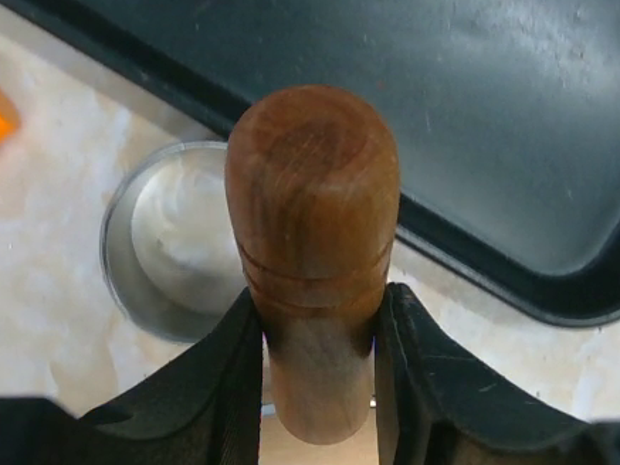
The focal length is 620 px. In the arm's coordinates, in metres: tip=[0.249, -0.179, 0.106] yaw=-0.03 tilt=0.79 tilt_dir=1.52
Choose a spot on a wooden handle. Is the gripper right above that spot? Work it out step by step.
Wooden handle: at (312, 155)
Going straight down, the gripper lands at: (329, 299)
Gap right in the picture ≈ -0.004 m
Gap up in the picture ≈ 0.034 m
Picture right, in the arm's axes = (cos(yaw), sin(yaw)) = (cos(-0.03), sin(-0.03)) = (1.000, -0.030)
Picture up, in the arm's axes = (-sin(yaw), cos(yaw)) = (0.030, 1.000)
Move = gap right × picture right + gap up × picture up = -0.004 × (1.000, -0.030) + 0.034 × (0.030, 1.000) = (-0.003, 0.034) m
New position = tip + move = (0.249, -0.179) + (-0.003, 0.034) = (0.246, -0.145) m
Length of the move = √((-0.003)² + 0.034²) = 0.034 m
Lined up (within 0.02 m)? 0.034 ≥ 0.02, so no
